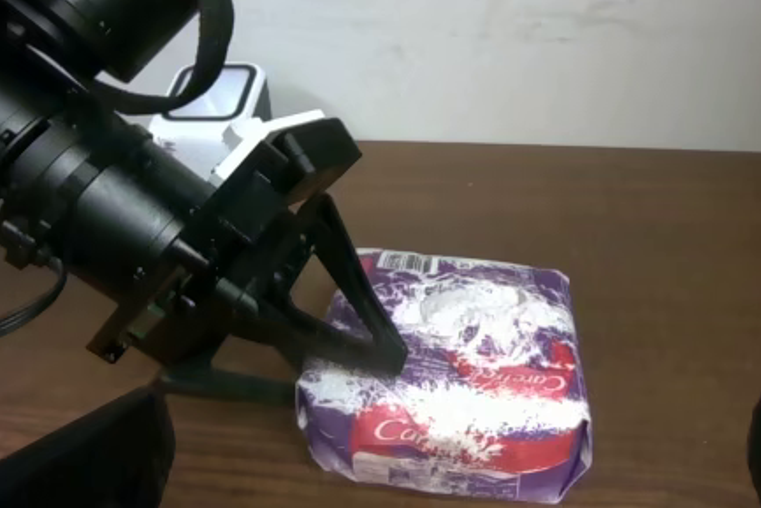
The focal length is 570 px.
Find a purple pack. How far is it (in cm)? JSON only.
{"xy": [470, 426], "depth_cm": 23.9}
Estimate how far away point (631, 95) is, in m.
0.600
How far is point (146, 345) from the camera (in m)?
0.212
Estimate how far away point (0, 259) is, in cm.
42.8
